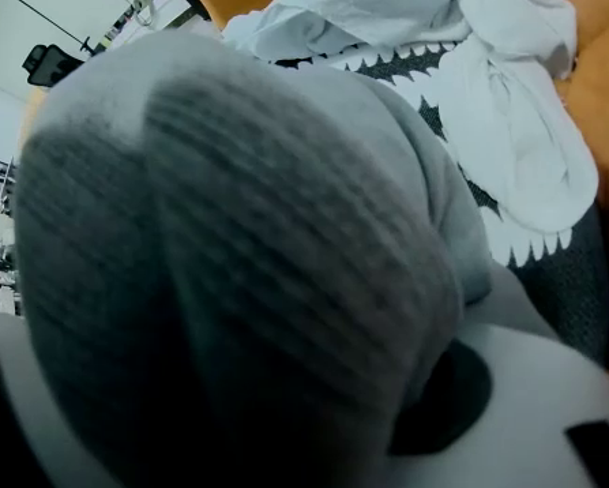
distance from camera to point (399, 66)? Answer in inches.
4.8 inches
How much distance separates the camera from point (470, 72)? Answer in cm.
9.6 centimetres
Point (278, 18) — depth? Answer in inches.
4.1 inches
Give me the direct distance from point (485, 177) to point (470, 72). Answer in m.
0.085 metres
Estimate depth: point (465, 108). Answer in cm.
10.3 centimetres
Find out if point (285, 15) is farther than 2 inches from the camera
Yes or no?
yes
